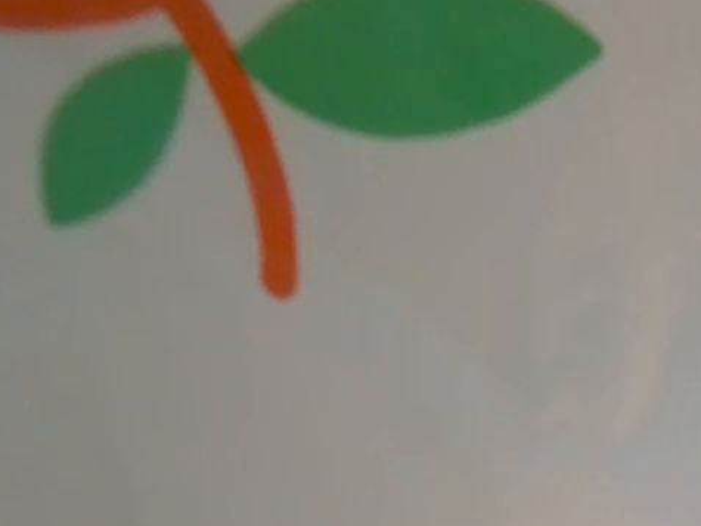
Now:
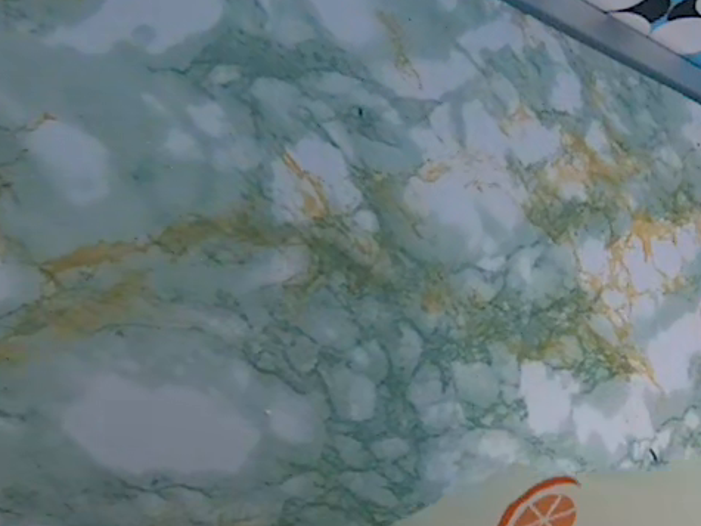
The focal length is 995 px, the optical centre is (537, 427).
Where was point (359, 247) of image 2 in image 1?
out of view
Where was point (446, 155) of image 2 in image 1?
out of view
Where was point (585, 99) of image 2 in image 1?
out of view
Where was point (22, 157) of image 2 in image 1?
out of view
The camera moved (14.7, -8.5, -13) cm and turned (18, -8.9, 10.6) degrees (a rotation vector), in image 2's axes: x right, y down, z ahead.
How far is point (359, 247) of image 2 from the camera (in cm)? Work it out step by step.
Same point in image 1: out of view, so can't triangulate
Depth ≈ 51.0 cm
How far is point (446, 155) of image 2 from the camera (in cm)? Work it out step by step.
Same point in image 1: out of view, so can't triangulate
Depth ≈ 56.3 cm
